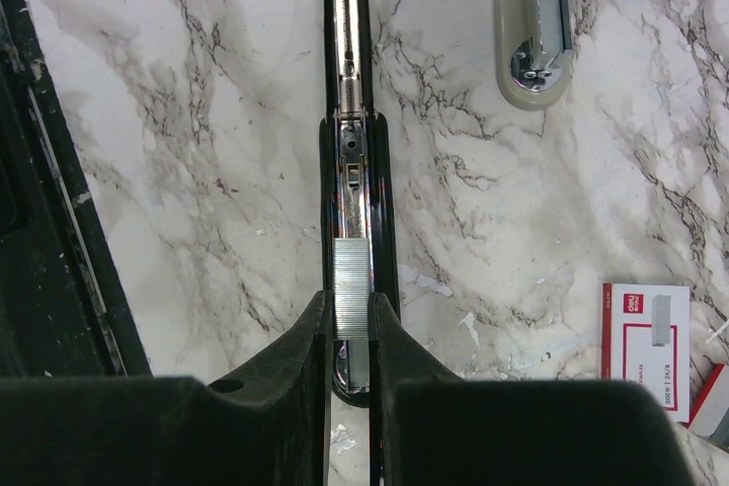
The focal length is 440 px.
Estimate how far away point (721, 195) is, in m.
0.232
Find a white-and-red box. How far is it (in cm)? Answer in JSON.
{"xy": [647, 309], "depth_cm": 22.2}
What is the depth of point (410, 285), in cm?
23.9
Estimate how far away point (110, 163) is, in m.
0.253
